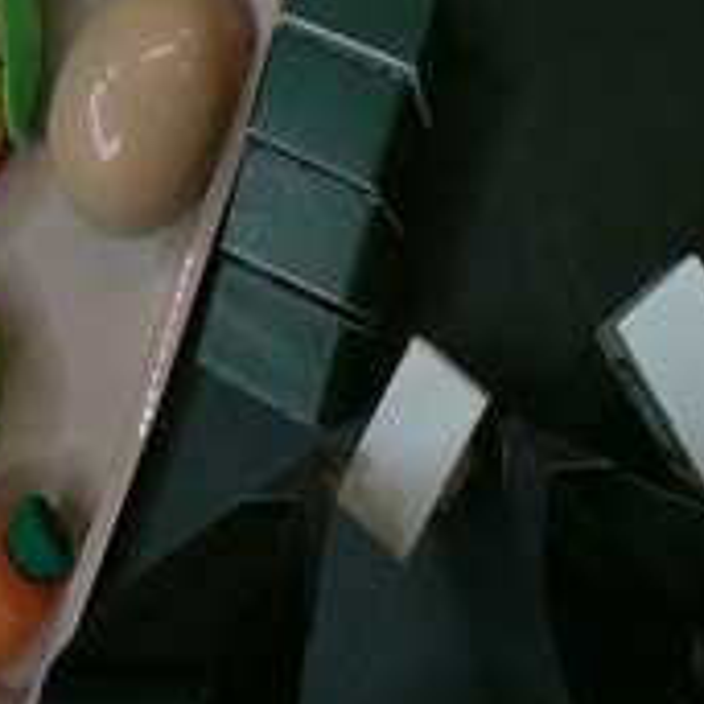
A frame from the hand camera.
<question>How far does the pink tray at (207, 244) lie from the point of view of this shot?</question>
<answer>0.190 meters</answer>
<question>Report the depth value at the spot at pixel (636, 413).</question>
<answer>0.171 meters</answer>
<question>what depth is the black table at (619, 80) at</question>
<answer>0.174 meters</answer>
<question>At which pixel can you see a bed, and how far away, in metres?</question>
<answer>I can't answer that: there isn't a bed in the photo.</answer>
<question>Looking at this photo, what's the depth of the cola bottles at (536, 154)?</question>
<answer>I don't see the cola bottles anywhere in the frame.</answer>
